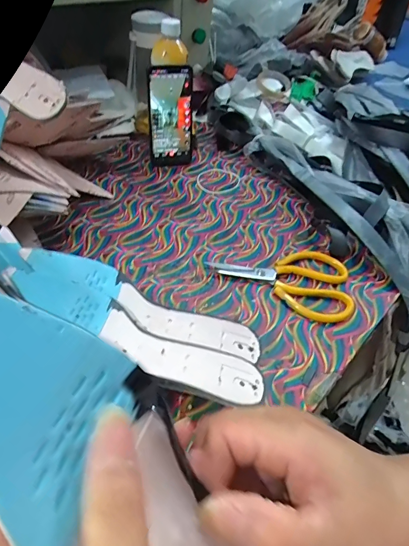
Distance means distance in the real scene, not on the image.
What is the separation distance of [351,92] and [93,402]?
0.814 m

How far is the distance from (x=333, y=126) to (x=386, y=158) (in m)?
0.150

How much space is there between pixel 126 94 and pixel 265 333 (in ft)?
2.019

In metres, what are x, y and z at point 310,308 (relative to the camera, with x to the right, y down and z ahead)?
(0.140, 0.046, 0.499)

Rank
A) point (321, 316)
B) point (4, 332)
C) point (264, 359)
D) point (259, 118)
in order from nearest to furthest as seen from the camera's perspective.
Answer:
point (4, 332)
point (264, 359)
point (321, 316)
point (259, 118)

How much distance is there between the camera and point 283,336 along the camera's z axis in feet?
1.490

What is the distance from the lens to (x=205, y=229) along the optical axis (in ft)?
1.894

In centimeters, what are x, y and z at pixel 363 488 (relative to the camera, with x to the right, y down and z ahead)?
(7.2, 9.8, 17.7)

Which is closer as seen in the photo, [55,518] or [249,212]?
[55,518]

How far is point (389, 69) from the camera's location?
1128 mm

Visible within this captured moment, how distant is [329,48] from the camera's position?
1014 millimetres

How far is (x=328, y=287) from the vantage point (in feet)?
1.697

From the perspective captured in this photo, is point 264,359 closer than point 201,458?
No

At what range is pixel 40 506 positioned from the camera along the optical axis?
0.441 ft

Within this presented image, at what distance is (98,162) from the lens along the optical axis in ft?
2.219

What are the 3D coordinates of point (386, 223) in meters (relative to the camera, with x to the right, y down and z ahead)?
(0.265, -0.072, 0.550)

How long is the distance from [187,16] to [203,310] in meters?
0.656

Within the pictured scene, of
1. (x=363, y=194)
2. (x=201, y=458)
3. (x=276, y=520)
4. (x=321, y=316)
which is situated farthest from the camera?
(x=363, y=194)

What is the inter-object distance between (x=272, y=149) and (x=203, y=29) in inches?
13.36

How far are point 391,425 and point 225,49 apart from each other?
1.126 m

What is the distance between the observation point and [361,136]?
66.4cm

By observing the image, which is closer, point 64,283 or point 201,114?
point 64,283

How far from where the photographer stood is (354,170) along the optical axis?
2.150 feet
